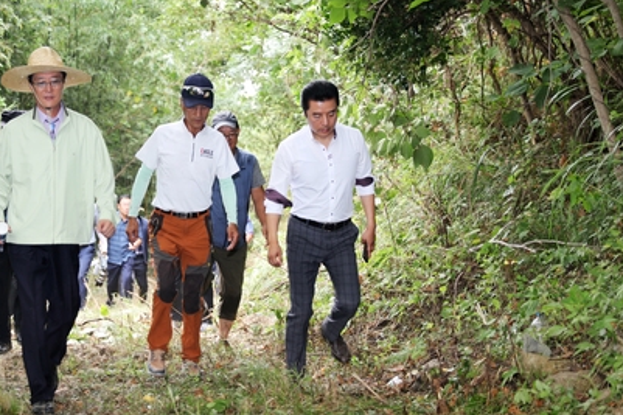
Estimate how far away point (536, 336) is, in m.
5.262
